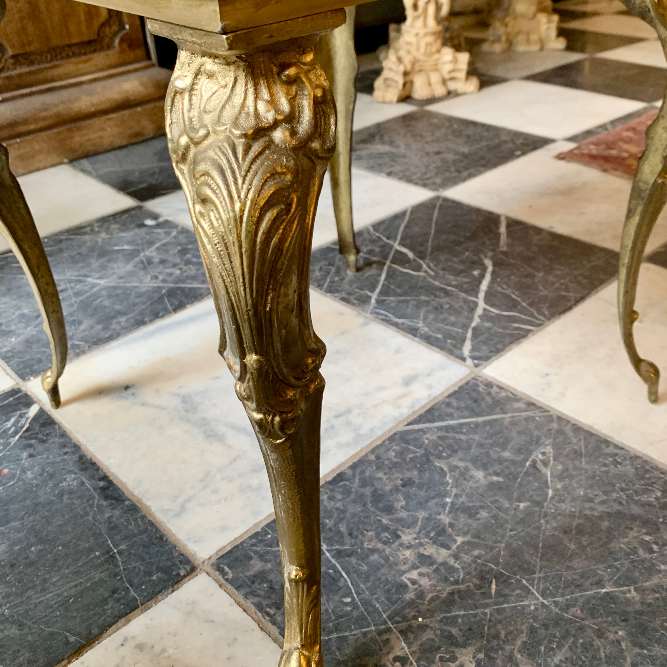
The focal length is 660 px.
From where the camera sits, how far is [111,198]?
4.55 ft

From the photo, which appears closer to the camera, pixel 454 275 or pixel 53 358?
pixel 53 358

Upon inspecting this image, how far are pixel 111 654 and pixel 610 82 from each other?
6.35 feet

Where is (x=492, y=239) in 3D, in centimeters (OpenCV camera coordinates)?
(28, -17, 117)

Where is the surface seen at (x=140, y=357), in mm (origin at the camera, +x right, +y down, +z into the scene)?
(-270, 33, 922)

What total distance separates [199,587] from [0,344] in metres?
0.55

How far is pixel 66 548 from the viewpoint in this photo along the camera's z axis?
0.65 meters

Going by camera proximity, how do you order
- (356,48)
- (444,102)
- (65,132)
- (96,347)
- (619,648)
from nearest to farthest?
(619,648) → (96,347) → (65,132) → (444,102) → (356,48)

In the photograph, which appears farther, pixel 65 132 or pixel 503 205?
pixel 65 132

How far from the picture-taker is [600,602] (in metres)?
0.58

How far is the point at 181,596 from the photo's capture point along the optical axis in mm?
598

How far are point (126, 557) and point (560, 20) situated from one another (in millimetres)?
2675

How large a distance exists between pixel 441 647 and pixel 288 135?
1.41 ft

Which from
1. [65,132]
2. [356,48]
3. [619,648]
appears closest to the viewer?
[619,648]

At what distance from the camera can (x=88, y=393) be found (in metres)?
0.86

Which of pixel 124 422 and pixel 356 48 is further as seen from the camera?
pixel 356 48

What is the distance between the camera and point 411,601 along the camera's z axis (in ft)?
1.92

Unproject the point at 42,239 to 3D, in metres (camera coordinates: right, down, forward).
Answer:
(-0.54, -0.17, 1.23)

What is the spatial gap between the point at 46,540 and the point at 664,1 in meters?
0.76

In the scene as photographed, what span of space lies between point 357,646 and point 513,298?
610mm

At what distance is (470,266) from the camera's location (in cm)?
109

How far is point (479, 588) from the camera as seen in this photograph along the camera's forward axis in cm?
59

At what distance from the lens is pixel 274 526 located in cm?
67
